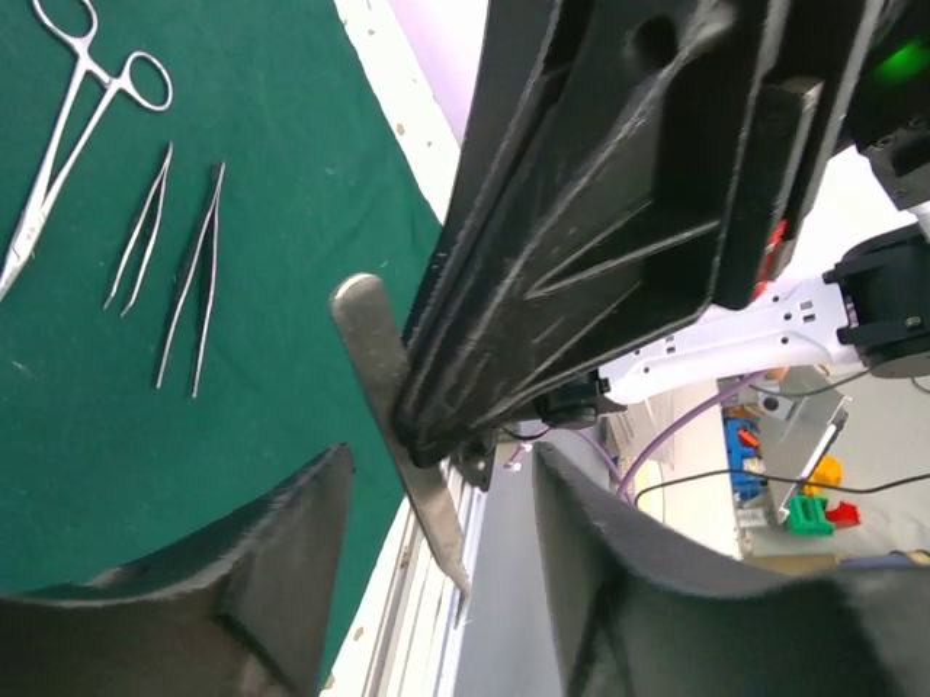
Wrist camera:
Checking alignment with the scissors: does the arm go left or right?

The scissors lies to the gripper's left.

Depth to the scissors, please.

The scissors appears at a camera distance of 24.1 cm.

